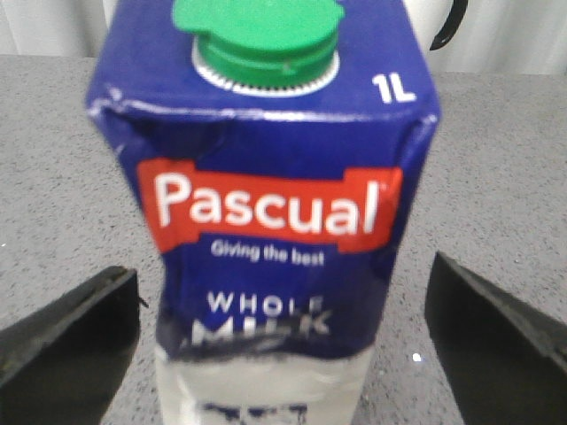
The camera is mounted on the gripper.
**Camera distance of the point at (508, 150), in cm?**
44.5 cm

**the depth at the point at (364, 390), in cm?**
23.9 cm

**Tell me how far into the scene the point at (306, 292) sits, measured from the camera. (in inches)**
4.2 in

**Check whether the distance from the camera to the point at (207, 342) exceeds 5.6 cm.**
Yep

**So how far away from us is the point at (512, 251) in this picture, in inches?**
13.0 in

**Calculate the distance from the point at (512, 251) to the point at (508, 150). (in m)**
0.154 m

